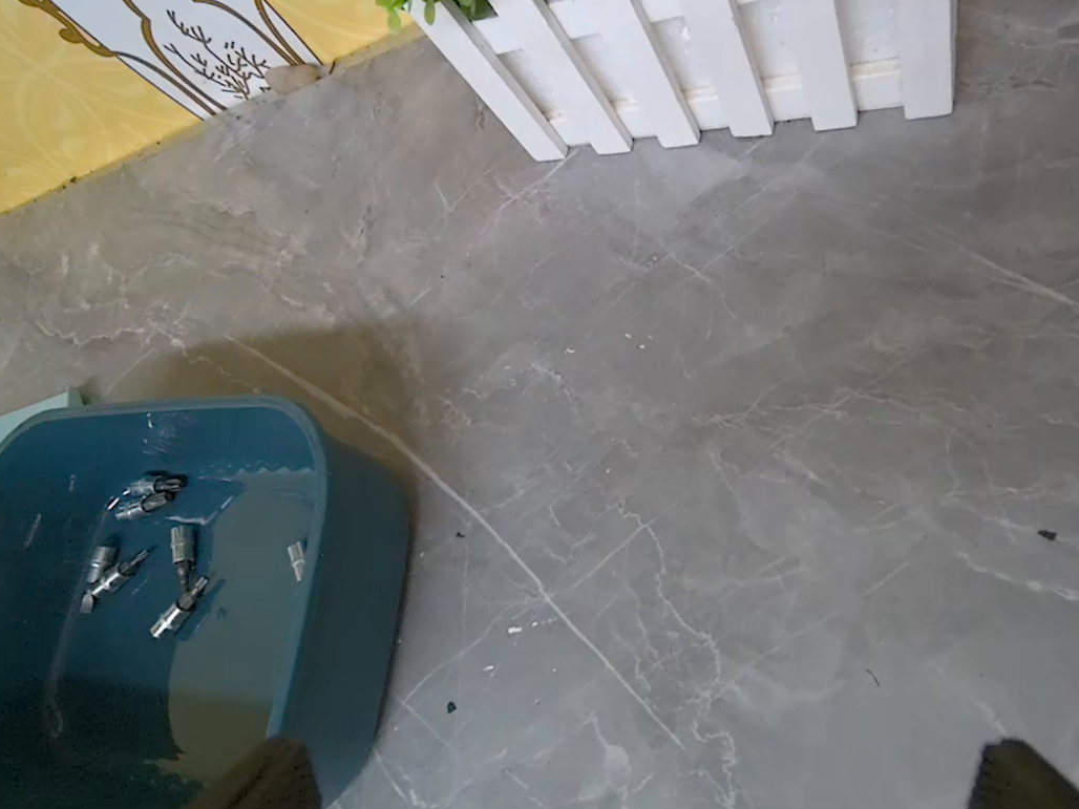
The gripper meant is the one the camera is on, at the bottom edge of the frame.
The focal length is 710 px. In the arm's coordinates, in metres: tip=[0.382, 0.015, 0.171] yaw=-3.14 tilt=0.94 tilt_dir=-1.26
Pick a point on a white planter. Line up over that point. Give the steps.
White planter: pixel (745, 55)
Where the gripper would land: (826, 738)
Offset right in the picture ≈ 0.000 m
Offset up in the picture ≈ 0.231 m
Picture right, in the arm's axes = (cos(yaw), sin(yaw)) = (cos(-3.14), sin(-3.14)) = (-1.000, -0.002)
Picture up, in the arm's axes = (-sin(yaw), cos(yaw)) = (0.002, -1.000)
Move = offset right × picture right + offset up × picture up = 0.000 × (-1.000, -0.002) + 0.231 × (0.002, -1.000) = (0.000, -0.231) m
New position = tip + move = (0.382, 0.015) + (0.000, -0.231) = (0.382, -0.216) m
Length of the move = √(0.000² + (-0.231)²) = 0.231 m
Lined up already (within 0.02 m)? 0.231 ≥ 0.02, so no
